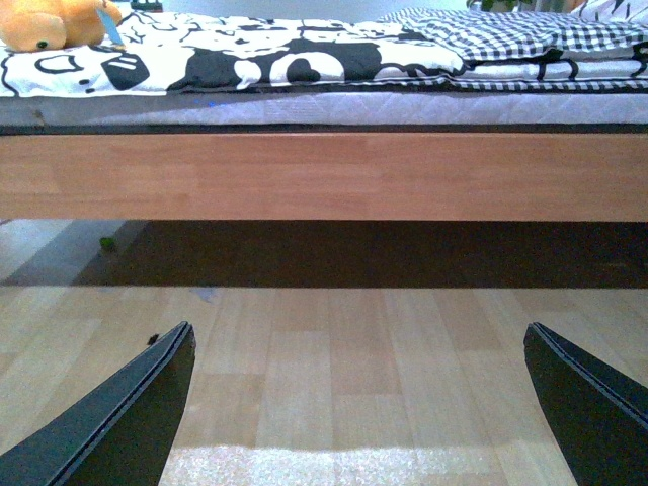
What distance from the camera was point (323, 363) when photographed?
789mm

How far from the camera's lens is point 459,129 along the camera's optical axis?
2.389 feet

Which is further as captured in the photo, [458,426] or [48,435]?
[458,426]

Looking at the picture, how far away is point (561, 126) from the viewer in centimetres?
73.1

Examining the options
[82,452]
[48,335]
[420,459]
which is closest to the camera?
[82,452]

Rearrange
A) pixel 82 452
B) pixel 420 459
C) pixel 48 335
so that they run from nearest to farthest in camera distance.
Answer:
pixel 82 452, pixel 420 459, pixel 48 335

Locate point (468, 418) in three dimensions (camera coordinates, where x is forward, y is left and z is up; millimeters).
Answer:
(668, -240, -285)

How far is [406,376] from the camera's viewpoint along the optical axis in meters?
0.759

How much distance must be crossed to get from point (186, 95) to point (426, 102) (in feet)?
1.377

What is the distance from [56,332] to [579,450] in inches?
39.65

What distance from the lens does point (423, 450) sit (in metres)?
0.618

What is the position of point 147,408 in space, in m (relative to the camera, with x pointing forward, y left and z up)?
(0.076, 0.034, -0.031)

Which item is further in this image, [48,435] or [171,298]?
[171,298]

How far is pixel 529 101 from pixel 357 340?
558 millimetres

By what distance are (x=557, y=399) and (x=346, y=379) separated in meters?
0.702

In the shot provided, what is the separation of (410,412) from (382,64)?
0.599 meters

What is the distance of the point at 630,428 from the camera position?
0.069 metres

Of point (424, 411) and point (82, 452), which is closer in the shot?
point (82, 452)

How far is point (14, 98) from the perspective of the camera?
2.242 feet

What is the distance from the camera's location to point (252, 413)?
2.239ft

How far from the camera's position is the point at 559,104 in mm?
716

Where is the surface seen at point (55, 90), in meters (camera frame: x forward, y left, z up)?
(0.680, 0.458, 0.268)

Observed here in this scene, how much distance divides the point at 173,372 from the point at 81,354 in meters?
0.869
